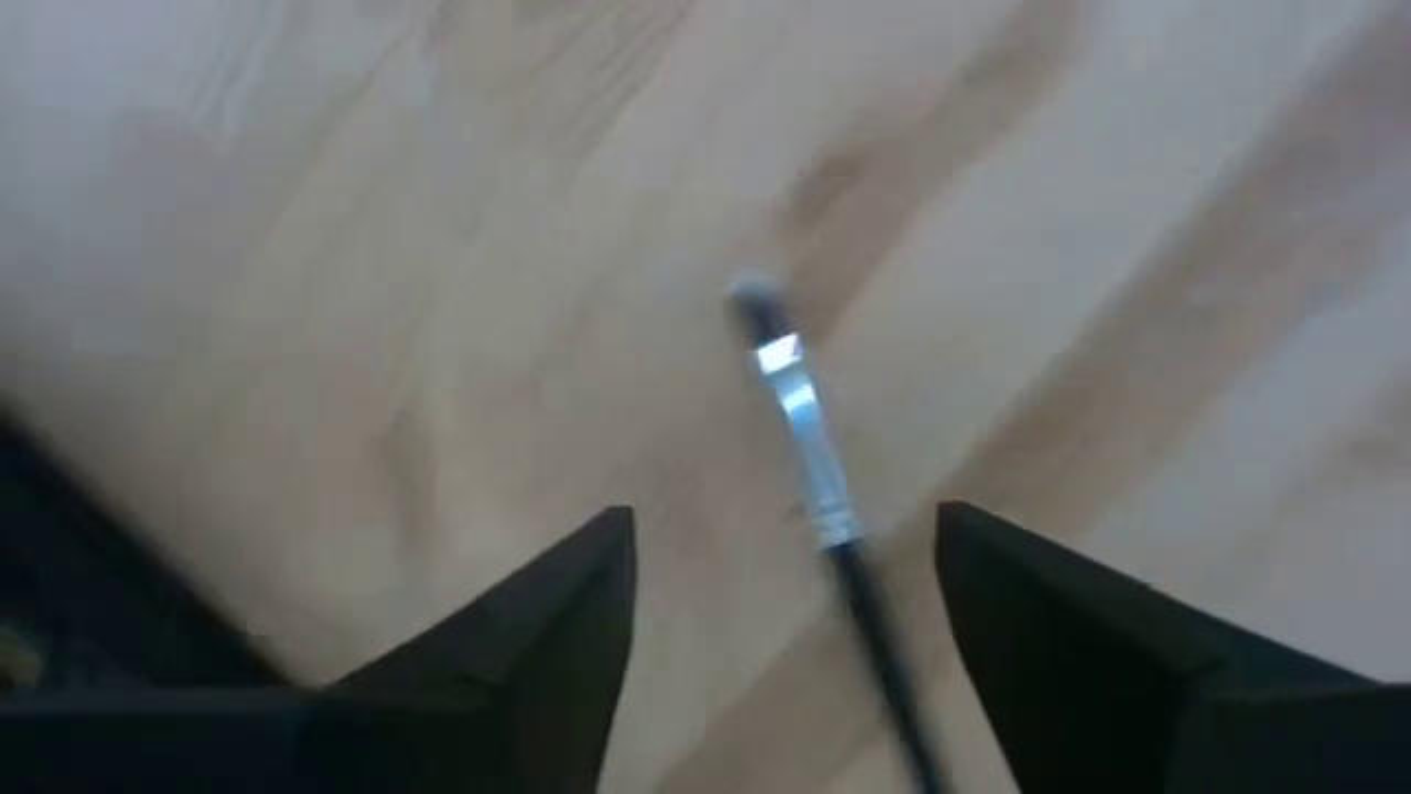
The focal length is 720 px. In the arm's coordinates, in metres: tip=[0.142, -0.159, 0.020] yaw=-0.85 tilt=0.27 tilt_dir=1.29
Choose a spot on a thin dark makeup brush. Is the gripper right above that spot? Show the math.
Thin dark makeup brush: at (805, 431)
Spot straight below the gripper: (788, 481)
Error right in the image ≈ 0.003 m
Error up in the image ≈ 0.009 m
Image right, in the arm's axes = (cos(yaw), sin(yaw)) = (cos(-0.85), sin(-0.85)) = (0.660, -0.751)
Image up, in the arm's axes = (-sin(yaw), cos(yaw)) = (0.751, 0.660)
Move = error right · image right + error up · image up = 0.003 · (0.660, -0.751) + 0.009 · (0.751, 0.660) = (0.009, 0.004) m
Target = tip + move = (0.142, -0.159) + (0.009, 0.004) = (0.151, -0.155) m
Length of the move = √(0.009² + 0.004²) = 0.010 m
Lined up (within 0.02 m)? 0.010 < 0.02, so yes
